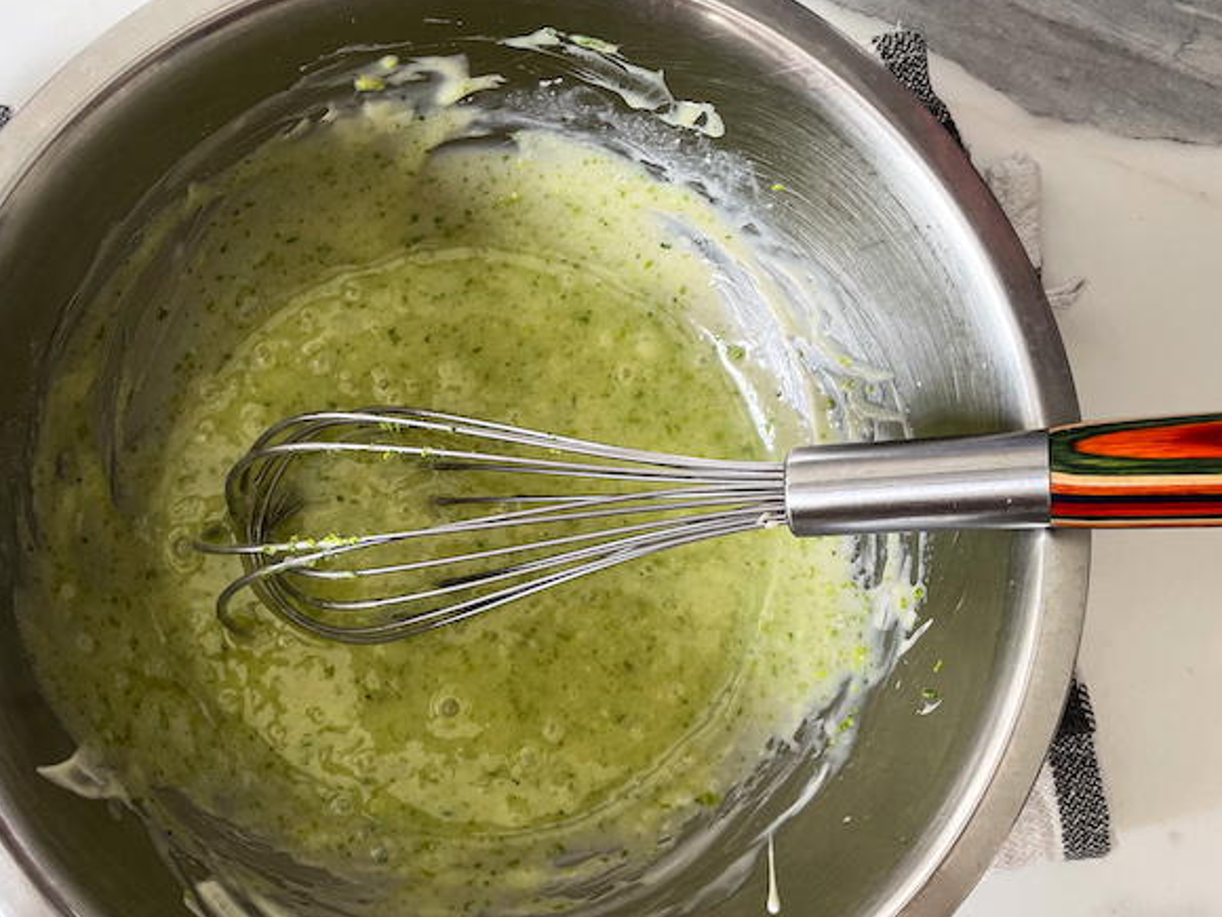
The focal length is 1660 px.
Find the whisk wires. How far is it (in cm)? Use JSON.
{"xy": [456, 517], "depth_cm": 44.9}
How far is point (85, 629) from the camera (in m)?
0.414
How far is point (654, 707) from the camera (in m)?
0.440
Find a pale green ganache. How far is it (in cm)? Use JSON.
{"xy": [468, 700], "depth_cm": 43.7}
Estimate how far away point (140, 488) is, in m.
0.432
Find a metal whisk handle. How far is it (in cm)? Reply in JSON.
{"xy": [921, 485], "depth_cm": 34.6}
